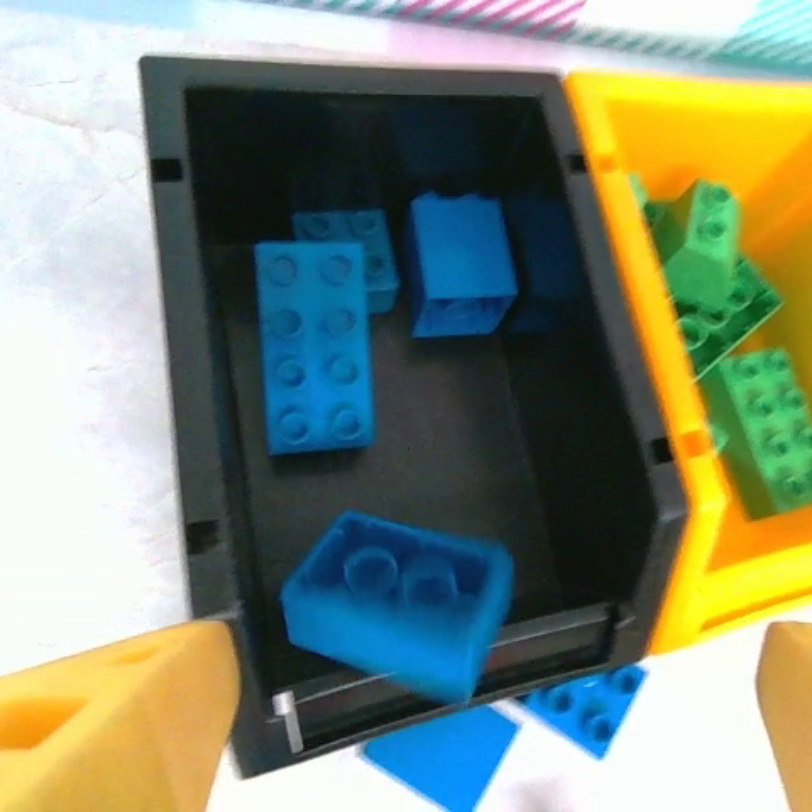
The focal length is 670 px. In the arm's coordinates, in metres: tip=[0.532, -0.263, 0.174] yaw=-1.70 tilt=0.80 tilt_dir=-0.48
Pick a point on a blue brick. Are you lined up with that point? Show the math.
Blue brick: pixel (398, 601)
Spot straight below the gripper: (405, 638)
Gap right in the image: about -0.001 m
Gap up in the image: about 0.008 m
Image right, in the arm's axes = (cos(yaw), sin(yaw)) = (cos(-1.70), sin(-1.70)) = (-0.129, -0.992)
Image up, in the arm's axes = (-sin(yaw), cos(yaw)) = (0.992, -0.129)
Move = gap right * image right + gap up * image up = -0.001 * (-0.129, -0.992) + 0.008 * (0.992, -0.129) = (0.008, 0.000) m
Goal = tip + move = (0.532, -0.263) + (0.008, 0.000) = (0.540, -0.263) m
Distance to move = sqrt(0.008^2 + 0.000^2) = 0.008 m
Lined up (within 0.02 m)? 0.008 < 0.02, so yes
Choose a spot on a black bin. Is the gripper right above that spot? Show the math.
Black bin: pixel (175, 254)
Spot straight below the gripper: (405, 638)
Gap right in the image: about -0.057 m
Gap up in the image: about 0.086 m
Image right, in the arm's axes = (cos(yaw), sin(yaw)) = (cos(-1.70), sin(-1.70)) = (-0.129, -0.992)
Image up, in the arm's axes = (-sin(yaw), cos(yaw)) = (0.992, -0.129)
Move = gap right * image right + gap up * image up = -0.057 * (-0.129, -0.992) + 0.086 * (0.992, -0.129) = (0.093, 0.045) m
Goal = tip + move = (0.532, -0.263) + (0.093, 0.045) = (0.625, -0.218) m
Distance to move = sqrt(0.093^2 + 0.045^2) = 0.103 m
Lined up (within 0.02 m)? 0.103 >= 0.02, so no
